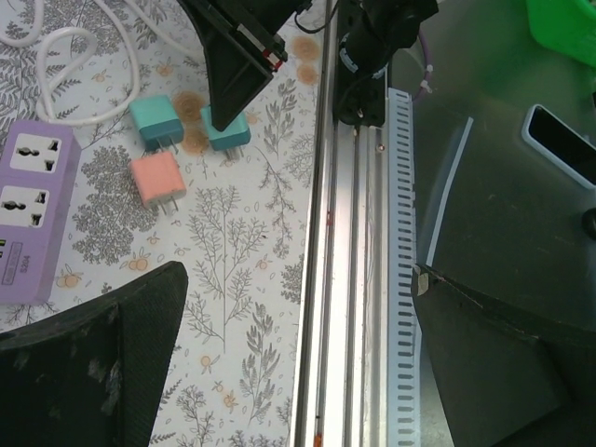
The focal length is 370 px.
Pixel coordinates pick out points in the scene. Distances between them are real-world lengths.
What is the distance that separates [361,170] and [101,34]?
0.33 meters

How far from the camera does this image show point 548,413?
0.07 metres

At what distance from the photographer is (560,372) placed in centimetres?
6.3

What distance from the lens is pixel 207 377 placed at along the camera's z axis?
1.104 ft

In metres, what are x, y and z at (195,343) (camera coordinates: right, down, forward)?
(-0.093, 0.112, 0.341)

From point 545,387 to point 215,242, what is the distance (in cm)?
33.2

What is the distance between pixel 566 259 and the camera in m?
0.52

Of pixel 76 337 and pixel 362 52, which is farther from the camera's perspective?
pixel 362 52

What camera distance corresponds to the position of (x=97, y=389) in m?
0.08

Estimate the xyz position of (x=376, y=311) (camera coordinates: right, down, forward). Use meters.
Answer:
(0.092, 0.097, 0.406)

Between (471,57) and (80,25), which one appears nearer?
(80,25)

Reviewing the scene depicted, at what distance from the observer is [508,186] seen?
1.714 ft

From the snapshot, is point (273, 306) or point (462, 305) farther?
point (273, 306)

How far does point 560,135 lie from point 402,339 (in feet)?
1.48

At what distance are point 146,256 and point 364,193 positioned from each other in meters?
0.26

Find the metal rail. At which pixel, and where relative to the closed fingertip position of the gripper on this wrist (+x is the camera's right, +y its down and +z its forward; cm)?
(358, 279), offset (7.1, 4.4, 26.2)

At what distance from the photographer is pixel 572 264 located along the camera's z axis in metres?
0.52

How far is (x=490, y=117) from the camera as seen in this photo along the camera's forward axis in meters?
0.55
